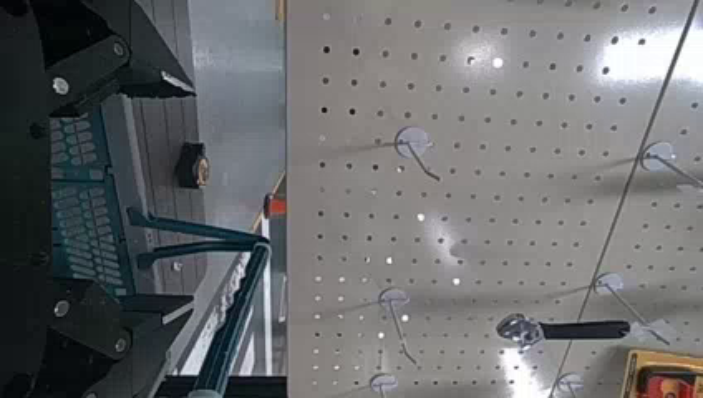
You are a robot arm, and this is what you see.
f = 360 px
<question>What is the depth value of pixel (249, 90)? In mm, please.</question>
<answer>Maybe 2257 mm.</answer>
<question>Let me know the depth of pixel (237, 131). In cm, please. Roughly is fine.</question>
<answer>I'd estimate 212 cm.</answer>
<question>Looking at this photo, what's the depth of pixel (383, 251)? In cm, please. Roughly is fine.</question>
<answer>Maybe 44 cm.</answer>
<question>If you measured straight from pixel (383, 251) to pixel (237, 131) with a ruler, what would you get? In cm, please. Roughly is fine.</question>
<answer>It's about 190 cm.</answer>
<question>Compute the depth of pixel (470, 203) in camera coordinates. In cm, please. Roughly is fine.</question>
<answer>About 42 cm from the camera.</answer>
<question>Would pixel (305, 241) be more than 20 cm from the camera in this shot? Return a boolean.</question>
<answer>True</answer>
